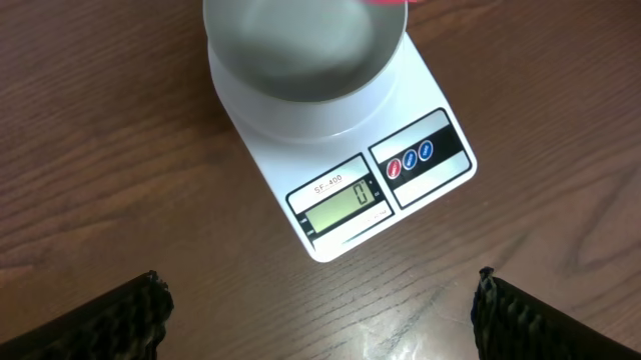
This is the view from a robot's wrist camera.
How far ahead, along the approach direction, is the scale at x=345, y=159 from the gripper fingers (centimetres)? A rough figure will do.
roughly 16 centimetres
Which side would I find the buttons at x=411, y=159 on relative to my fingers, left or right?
right
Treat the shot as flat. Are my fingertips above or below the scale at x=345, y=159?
below
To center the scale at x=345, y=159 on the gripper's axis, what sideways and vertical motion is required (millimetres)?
right 17 millimetres, then down 23 millimetres
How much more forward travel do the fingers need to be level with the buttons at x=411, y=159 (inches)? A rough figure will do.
roughly 6 inches
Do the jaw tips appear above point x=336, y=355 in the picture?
yes
